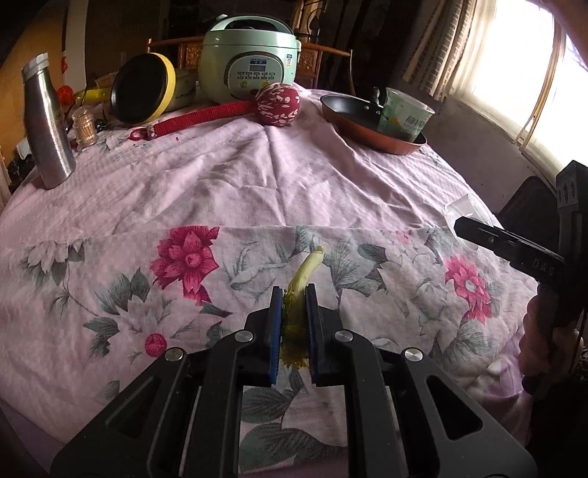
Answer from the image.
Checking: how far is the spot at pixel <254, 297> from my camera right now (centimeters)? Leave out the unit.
15.7
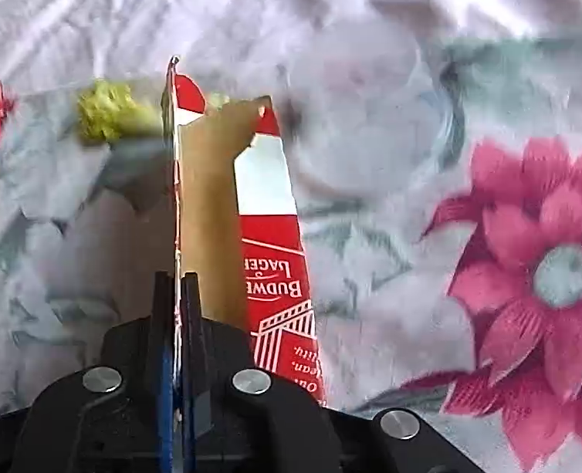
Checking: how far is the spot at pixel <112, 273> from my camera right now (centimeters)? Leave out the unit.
16.1
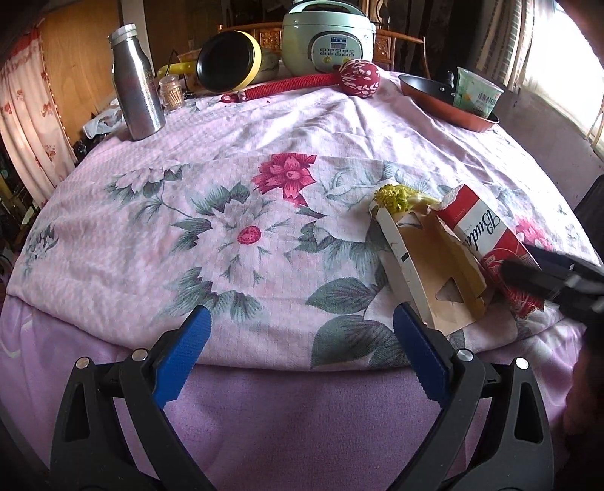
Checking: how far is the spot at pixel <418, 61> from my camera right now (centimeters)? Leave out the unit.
133.2
